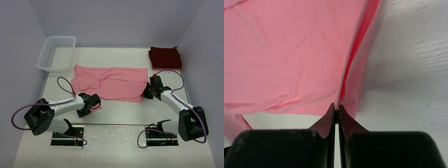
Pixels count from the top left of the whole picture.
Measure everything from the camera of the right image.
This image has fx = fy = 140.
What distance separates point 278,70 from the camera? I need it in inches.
Point 278,70 sits about 8.3 inches away.

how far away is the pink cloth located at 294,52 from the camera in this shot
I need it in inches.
7.2 inches from the camera.

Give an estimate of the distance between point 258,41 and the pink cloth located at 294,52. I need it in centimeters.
approx 6.4 centimeters

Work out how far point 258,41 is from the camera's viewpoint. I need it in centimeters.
Approximately 20.0 centimeters.

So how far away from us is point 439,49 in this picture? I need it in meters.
About 0.119 meters.

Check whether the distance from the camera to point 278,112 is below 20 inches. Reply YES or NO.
YES

